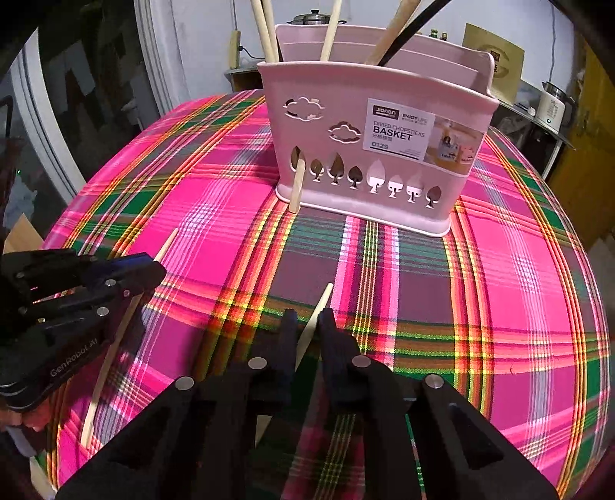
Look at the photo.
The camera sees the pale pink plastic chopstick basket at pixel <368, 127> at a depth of 119mm.
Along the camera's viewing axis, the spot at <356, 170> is 149mm out.
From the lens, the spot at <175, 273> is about 150mm away.
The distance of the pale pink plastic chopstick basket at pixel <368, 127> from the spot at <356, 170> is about 34mm.
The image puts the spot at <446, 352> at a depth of 108mm.
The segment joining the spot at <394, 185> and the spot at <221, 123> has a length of 300mm.
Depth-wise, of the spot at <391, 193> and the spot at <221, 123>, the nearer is the spot at <391, 193>.
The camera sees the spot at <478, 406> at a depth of 85mm.
